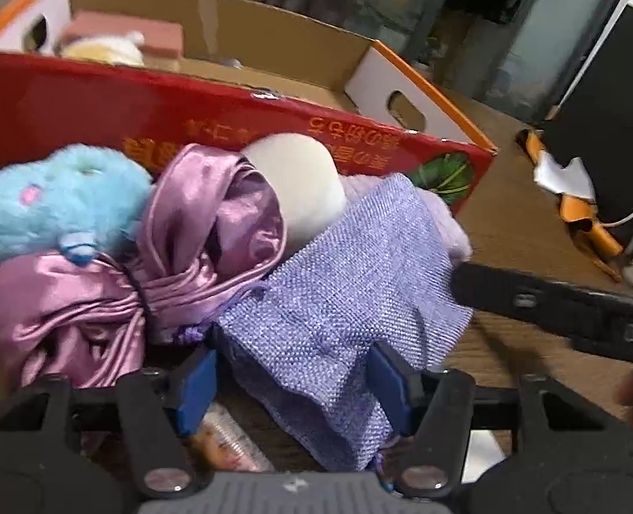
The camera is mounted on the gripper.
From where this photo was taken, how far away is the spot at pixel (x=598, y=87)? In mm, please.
567 millimetres.
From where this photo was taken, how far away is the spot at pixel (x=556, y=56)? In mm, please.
2198 millimetres.
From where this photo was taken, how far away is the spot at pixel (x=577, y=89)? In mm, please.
612 millimetres.
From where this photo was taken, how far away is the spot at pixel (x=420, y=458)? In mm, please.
68 millimetres.
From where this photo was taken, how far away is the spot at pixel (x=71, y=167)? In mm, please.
148 millimetres.
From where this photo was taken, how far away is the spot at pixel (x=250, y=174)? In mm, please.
163 millimetres.
